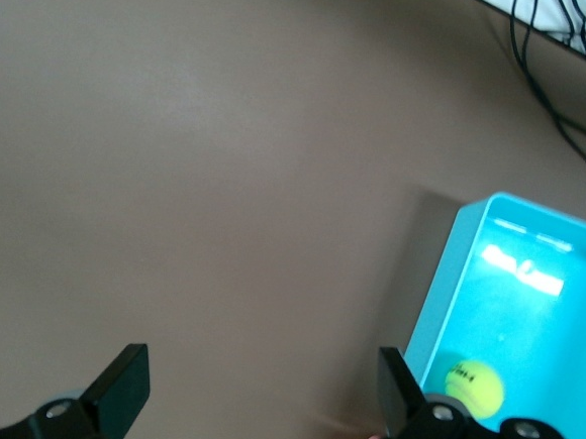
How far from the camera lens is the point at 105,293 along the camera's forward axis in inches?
20.46

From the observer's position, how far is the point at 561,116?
0.516 m

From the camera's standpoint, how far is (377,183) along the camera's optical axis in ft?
1.702

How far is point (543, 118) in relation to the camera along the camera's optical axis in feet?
1.693

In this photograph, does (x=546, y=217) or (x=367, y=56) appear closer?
(x=546, y=217)

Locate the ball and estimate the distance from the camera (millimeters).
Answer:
[472,386], 465 millimeters

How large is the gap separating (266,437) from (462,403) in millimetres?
252

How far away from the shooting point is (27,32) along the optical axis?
52.6 cm

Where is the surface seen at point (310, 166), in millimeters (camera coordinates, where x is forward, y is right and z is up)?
(520, 23, 71)

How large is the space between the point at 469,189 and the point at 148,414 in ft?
1.704

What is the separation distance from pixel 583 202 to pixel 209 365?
541 millimetres

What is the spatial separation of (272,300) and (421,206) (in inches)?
9.20

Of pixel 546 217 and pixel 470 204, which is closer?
pixel 546 217

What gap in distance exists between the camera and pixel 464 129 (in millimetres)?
518

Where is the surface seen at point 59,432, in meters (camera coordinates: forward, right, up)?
(0.099, -0.059, -0.054)

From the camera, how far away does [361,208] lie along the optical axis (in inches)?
20.42

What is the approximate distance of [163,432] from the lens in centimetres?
51.6

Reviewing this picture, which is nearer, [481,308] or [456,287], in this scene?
[456,287]

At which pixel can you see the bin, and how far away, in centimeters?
(443,292), 46.4 centimeters
